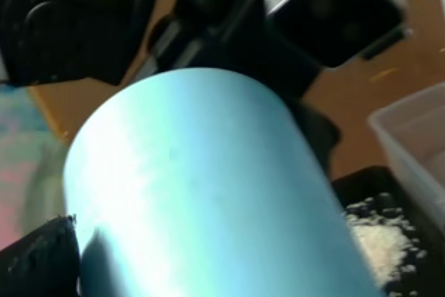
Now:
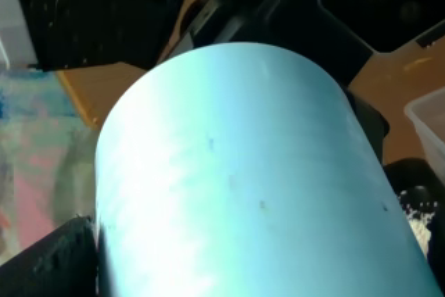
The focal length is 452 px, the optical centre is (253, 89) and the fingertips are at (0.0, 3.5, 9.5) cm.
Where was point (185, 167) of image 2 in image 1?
[153, 174]
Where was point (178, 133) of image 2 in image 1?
[146, 146]
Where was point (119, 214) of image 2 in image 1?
[94, 217]
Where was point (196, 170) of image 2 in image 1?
[161, 177]
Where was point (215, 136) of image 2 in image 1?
[177, 149]
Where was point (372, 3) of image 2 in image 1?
[318, 24]
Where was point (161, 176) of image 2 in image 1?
[132, 182]
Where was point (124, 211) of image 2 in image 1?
[97, 214]
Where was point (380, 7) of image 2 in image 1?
[325, 28]
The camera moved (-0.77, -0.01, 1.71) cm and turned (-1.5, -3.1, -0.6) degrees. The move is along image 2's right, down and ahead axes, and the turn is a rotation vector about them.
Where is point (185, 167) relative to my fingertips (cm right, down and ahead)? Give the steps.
In image 1: (153, 174)
Lens distortion: small
With the camera's turn undone = (153, 174) rotated by (1.5, 3.1, 0.6) degrees = (178, 160)
Parallax in x = 178 − 185 = -7 px, too small to triangulate
Depth ≈ 8.2 cm
Right of the camera = (x − centre x) × depth / focal length = (185 − 253) × 8.2 / 452 = -1.2 cm
Down from the camera = (y − centre y) × depth / focal length = (167 − 89) × 8.2 / 452 = 1.4 cm
From the fingertips = (right, down, depth) − fingertips = (-1.2, 1.4, 8.2) − (0.0, 3.5, 9.5) = (-1.2, -2.1, -1.3) cm
Would closing now pinch that exact spot? no
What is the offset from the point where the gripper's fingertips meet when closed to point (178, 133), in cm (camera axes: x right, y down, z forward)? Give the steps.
In image 1: (146, 146)
Lens distortion: small
With the camera's turn undone = (146, 146) rotated by (1.5, 3.1, 0.6) degrees = (171, 132)
Parallax in x = 171 − 178 = -7 px, too small to triangulate
Depth ≈ 8.9 cm
Right of the camera = (x − centre x) × depth / focal length = (178 − 253) × 8.9 / 452 = -1.5 cm
Down from the camera = (y − centre y) × depth / focal length = (133 − 89) × 8.9 / 452 = 0.9 cm
From the fingertips = (right, down, depth) − fingertips = (-1.5, 0.9, 8.9) − (0.0, 3.5, 9.5) = (-1.5, -2.6, -0.6) cm
Would closing now pinch that exact spot? no
